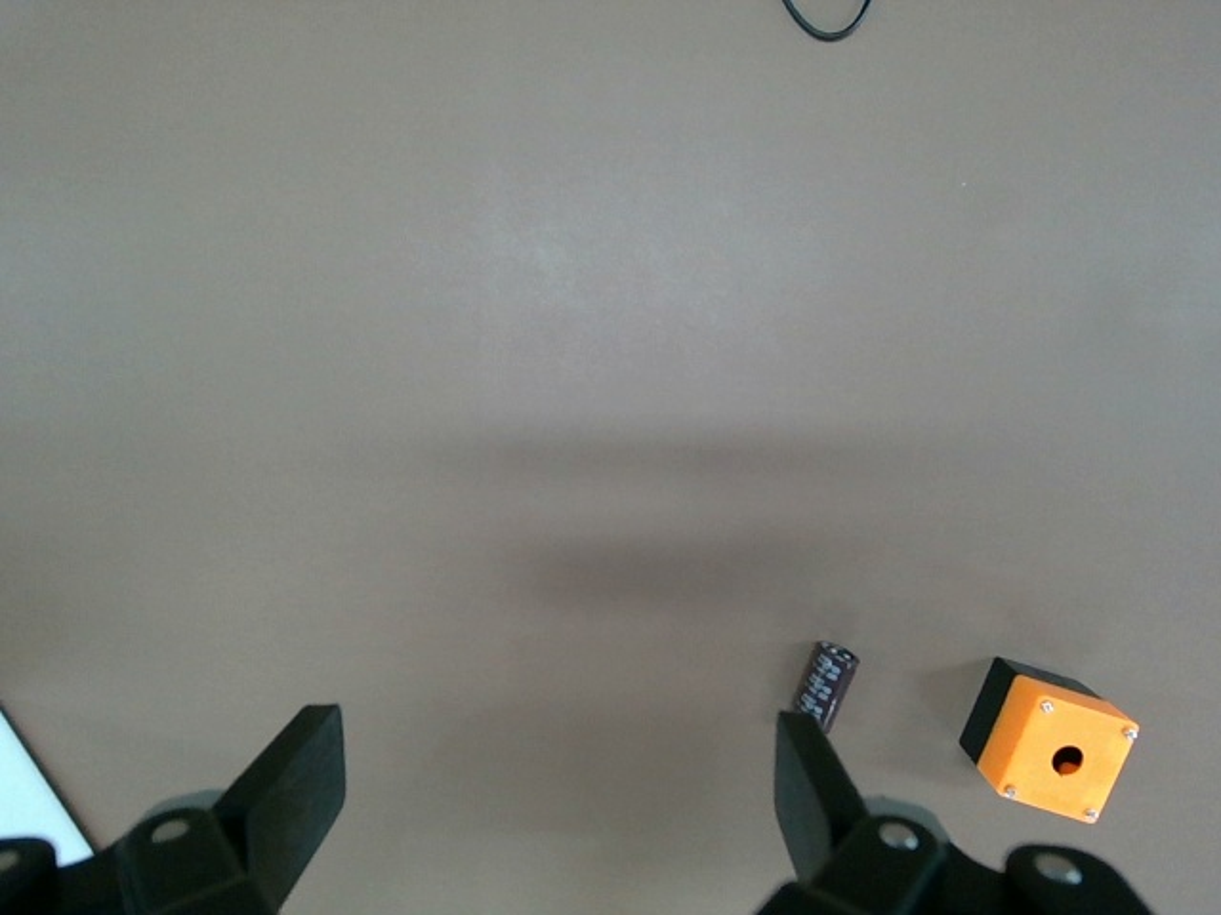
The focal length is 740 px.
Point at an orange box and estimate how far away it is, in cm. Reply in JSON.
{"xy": [1044, 738], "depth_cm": 49.5}
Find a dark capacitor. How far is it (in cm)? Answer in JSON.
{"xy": [832, 666], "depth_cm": 52.7}
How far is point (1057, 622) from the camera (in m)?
0.54
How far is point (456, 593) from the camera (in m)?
0.55
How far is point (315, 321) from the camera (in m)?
0.52
